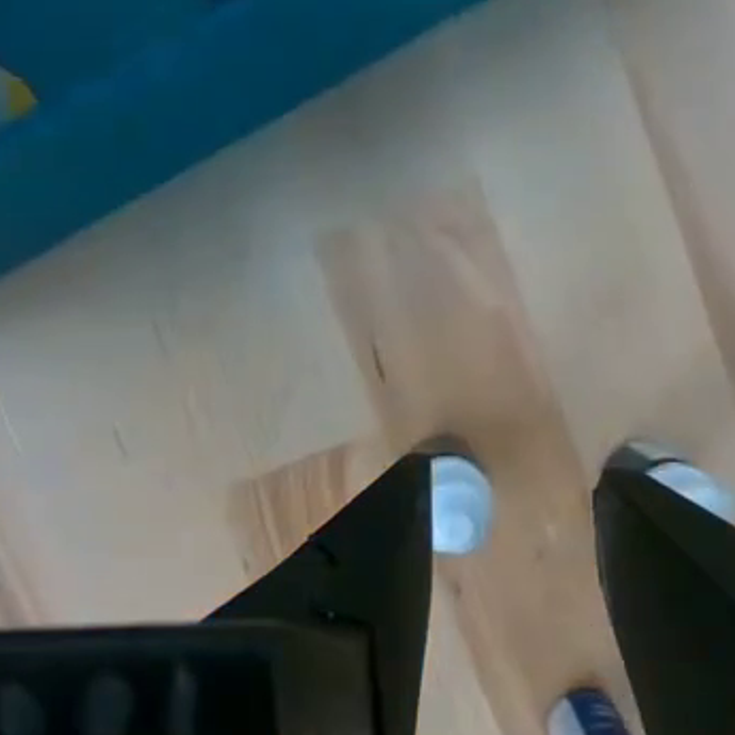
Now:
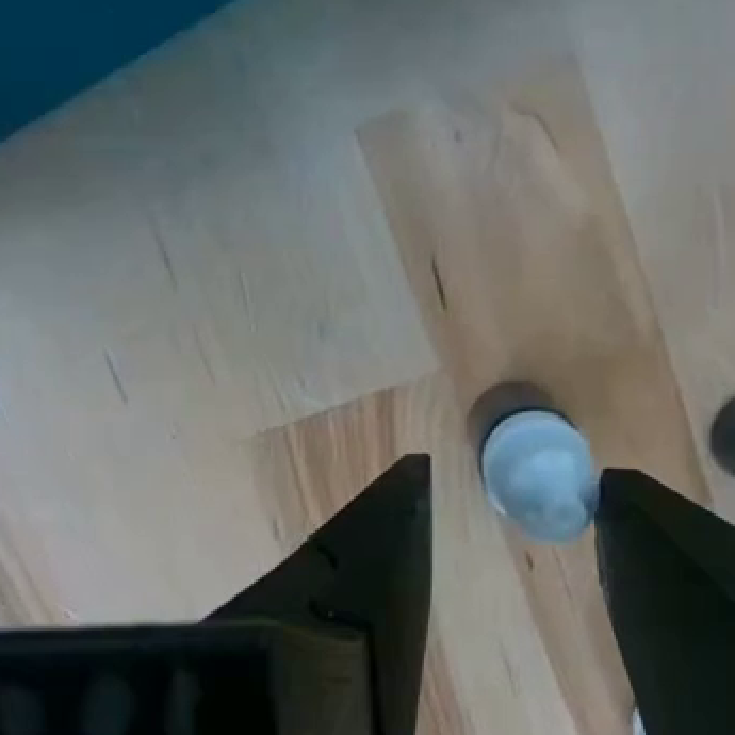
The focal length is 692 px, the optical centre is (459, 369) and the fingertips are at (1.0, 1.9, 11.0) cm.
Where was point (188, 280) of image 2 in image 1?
[179, 361]
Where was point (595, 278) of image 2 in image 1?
[503, 355]
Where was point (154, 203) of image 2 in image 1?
[154, 302]
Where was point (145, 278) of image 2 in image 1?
[145, 360]
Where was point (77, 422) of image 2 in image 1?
[85, 477]
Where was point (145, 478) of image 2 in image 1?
[139, 522]
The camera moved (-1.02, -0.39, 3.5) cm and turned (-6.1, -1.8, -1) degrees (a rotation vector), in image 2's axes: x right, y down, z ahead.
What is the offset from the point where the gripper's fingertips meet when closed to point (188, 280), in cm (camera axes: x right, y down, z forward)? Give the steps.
Match in image 1: (179, 361)
Lens distortion: small
Corrected for the turn = (179, 361) rotated by (6.1, 1.8, 1) degrees = (203, 283)
Shift in x = 203 - 188 = 15 px
Pixels from centre = 203 - 459 = -256 px
Depth = (focal length * move right - pixels from centre * move ahead) / shift = (692 * (-1.02) - (-256) * 3.5) / 15 = (-705.84 - (-896)) / 15 = 190.16 / 15 = 12.7 cm
Right of the camera = (x - centre x) * depth / focal length = (188 - 459) * 12.7 / 692 = -5.0 cm
Down from the camera = (y - centre y) * depth / focal length = (280 - 369) * 12.7 / 692 = -1.6 cm
From the fingertips = (right, down, depth) - fingertips = (-5.0, -1.6, 12.7) - (1.0, 1.9, 11.0) = (-6.0, -3.5, 1.7) cm
Between the fingers? no
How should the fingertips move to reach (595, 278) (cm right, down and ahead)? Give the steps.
Match in image 1: (503, 355)
Lens distortion: small
Corrected for the turn = (503, 355) rotated by (6.1, 1.8, 1) degrees = (526, 282)
Shift in x = 526 - 595 = -69 px
Pixels from centre = 526 - 459 = 67 px
Depth = (focal length * move right - pixels from centre * move ahead) / shift = (692 * (-1.02) - 67 * 3.5) / (-69) = (-705.84 - 234.5) / (-69) = -940.34 / (-69) = 13.6 cm
Right of the camera = (x - centre x) * depth / focal length = (595 - 459) * 13.6 / 692 = 2.7 cm
Down from the camera = (y - centre y) * depth / focal length = (278 - 369) * 13.6 / 692 = -1.8 cm
From the fingertips = (right, down, depth) - fingertips = (2.7, -1.8, 13.6) - (1.0, 1.9, 11.0) = (1.7, -3.7, 2.6) cm
Between the fingers? no
